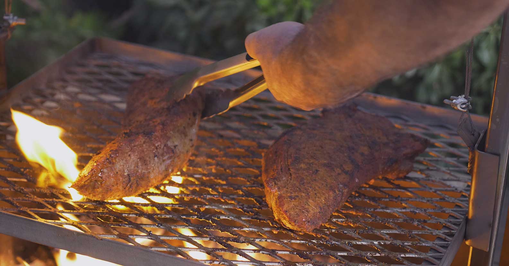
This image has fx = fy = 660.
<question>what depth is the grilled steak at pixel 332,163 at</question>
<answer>about 86.7 centimeters</answer>
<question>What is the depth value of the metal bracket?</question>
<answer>about 81.7 centimeters</answer>
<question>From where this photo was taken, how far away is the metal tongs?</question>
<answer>about 82.4 centimeters</answer>
